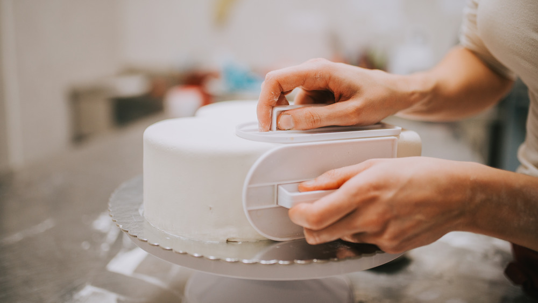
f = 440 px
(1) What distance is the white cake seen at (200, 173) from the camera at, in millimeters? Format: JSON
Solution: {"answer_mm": 416}
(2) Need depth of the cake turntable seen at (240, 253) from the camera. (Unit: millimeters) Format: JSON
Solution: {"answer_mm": 398}
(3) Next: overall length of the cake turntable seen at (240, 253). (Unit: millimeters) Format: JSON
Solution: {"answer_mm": 257}
